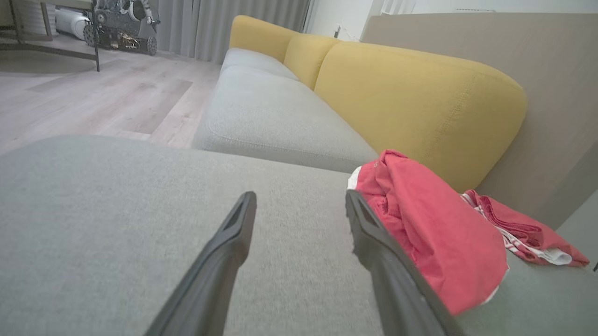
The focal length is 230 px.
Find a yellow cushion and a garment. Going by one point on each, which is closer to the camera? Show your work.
Yellow cushion: pixel (432, 106), depth ≈ 63.0 cm
Garment: pixel (449, 239), depth ≈ 23.8 cm
Depths: 23.8 < 63.0
Closer: garment
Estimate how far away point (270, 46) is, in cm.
247.0
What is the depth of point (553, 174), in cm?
59.2
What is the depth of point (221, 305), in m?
0.06
